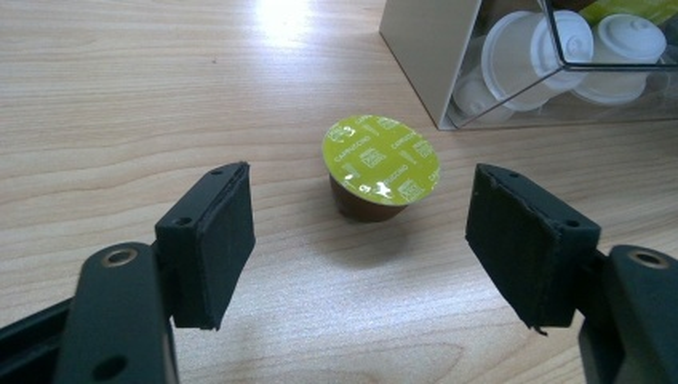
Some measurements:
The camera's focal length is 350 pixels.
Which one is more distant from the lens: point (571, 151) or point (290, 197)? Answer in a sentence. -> When point (571, 151) and point (290, 197) are compared by camera distance, the farther is point (571, 151).
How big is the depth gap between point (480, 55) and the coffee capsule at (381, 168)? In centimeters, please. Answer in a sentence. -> From the camera, point (480, 55) is more distant than the coffee capsule at (381, 168) by 4.5 centimeters.
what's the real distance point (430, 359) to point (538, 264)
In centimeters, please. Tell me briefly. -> Straight-line distance, point (430, 359) to point (538, 264): 8.0 centimeters.
